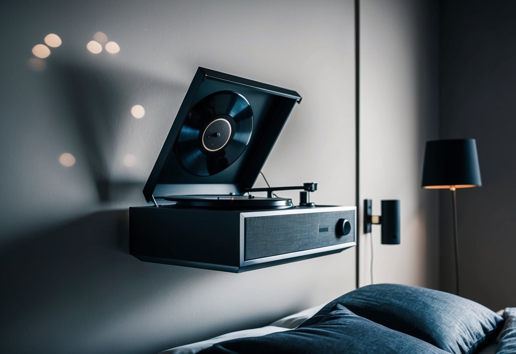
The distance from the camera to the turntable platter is 1.57 metres.
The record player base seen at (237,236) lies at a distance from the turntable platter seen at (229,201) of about 0.11 metres.
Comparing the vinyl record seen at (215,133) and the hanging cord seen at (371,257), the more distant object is the hanging cord.
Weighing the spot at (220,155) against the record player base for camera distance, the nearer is the record player base.
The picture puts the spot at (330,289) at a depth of 2.33 metres.
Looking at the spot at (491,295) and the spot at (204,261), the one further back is the spot at (491,295).
